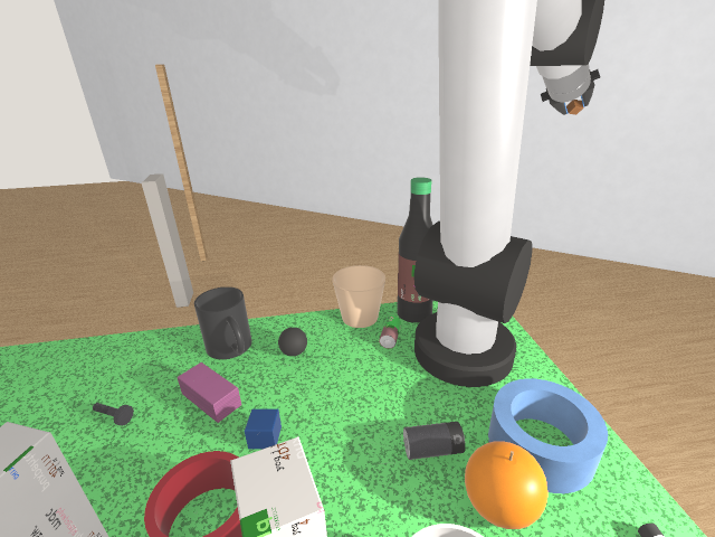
what is distance of the bolt located at [120, 414] to the camera
[1] 434 cm
[2] 209 cm
[3] 48 cm
[4] 101 cm
Answer:
[3]
what is distance of the block located at [263, 429] to the camera
[1] 76 cm
[2] 45 cm
Answer:
[2]
what is distance of the spot at [564, 487] to the camera
[1] 22 cm
[2] 40 cm
Answer:
[2]
what is distance of the spot at [79, 289] to the camera
[1] 149 cm
[2] 240 cm
[3] 387 cm
[4] 92 cm
Answer:
[2]
what is distance of the spot at [593, 420] to the camera
[1] 68 cm
[2] 173 cm
[3] 43 cm
[4] 108 cm
Answer:
[3]
what is distance of the battery located at [434, 440] to the camera
[1] 81 cm
[2] 153 cm
[3] 43 cm
Answer:
[3]
